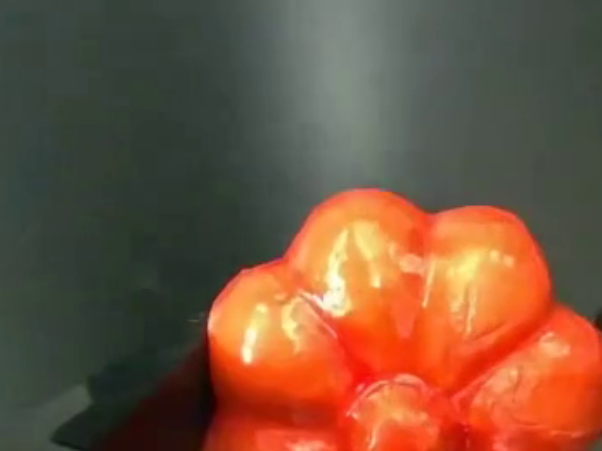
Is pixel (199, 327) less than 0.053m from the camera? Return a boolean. False
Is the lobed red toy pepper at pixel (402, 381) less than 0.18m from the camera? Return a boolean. True
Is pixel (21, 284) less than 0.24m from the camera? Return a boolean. True
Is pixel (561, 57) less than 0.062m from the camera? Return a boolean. False
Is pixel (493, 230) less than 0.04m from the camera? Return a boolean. False
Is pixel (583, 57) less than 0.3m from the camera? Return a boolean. True
